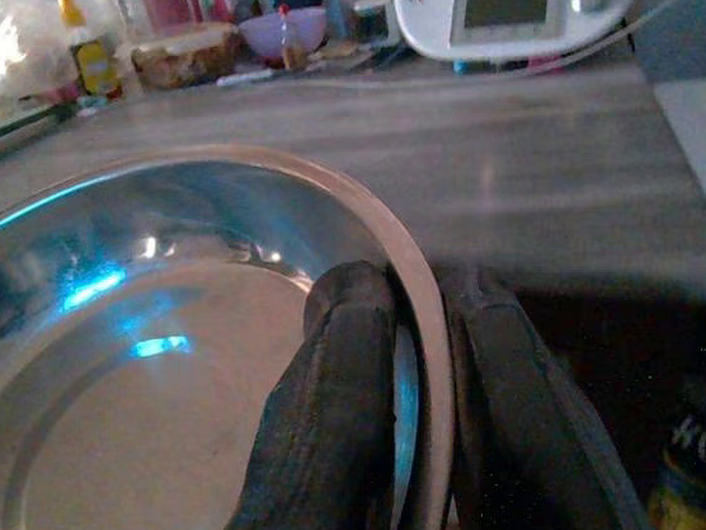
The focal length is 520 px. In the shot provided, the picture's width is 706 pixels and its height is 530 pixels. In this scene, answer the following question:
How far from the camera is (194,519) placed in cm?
11.0

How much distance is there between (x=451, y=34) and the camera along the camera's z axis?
56.6 centimetres

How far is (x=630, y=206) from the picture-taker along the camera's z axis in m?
0.29

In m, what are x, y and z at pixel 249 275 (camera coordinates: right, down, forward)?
(-0.030, 0.003, 0.150)

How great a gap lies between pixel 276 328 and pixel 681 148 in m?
0.33

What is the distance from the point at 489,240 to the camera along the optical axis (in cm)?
28.3

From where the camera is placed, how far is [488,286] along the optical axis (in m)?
0.08

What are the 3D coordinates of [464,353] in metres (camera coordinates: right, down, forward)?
(0.016, 0.013, 0.072)

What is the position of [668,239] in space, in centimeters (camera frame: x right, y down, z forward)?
(16.1, -1.3, 25.6)

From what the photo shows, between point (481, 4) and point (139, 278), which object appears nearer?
point (139, 278)

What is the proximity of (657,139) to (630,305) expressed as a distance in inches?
6.61

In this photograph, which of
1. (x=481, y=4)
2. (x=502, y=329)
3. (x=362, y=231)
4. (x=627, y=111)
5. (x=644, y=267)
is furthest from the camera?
(x=481, y=4)

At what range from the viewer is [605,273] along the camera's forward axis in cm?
25.0

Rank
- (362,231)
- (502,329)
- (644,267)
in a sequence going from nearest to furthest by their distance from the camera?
(502,329) → (362,231) → (644,267)

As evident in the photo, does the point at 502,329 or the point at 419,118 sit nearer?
the point at 502,329

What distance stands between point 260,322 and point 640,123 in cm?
36.4

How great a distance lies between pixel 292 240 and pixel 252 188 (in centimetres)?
1.7

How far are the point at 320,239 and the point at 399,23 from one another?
1.768 ft

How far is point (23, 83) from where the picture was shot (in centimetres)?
69.8

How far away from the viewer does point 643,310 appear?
24.9cm

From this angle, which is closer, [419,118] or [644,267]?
[644,267]

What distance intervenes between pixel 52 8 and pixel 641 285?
2.666 feet

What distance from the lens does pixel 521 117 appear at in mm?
432
